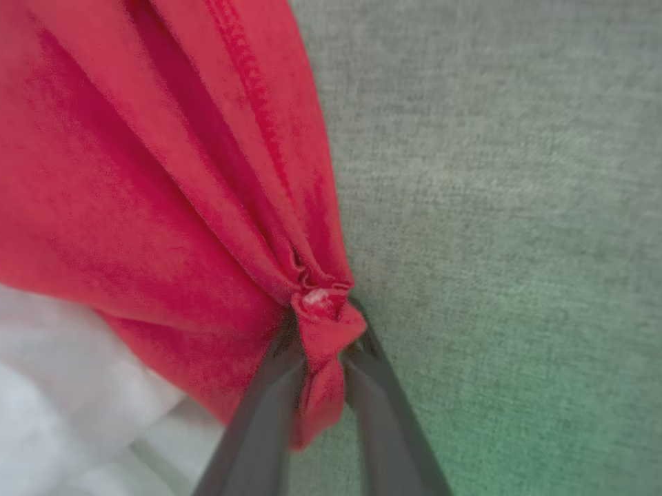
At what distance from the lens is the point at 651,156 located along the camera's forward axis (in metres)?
0.07

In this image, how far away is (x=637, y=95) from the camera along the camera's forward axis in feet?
0.21

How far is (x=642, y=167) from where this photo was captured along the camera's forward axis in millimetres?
66

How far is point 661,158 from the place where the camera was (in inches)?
2.54

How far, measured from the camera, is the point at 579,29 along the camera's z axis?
0.06 meters

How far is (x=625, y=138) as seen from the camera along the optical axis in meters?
0.07
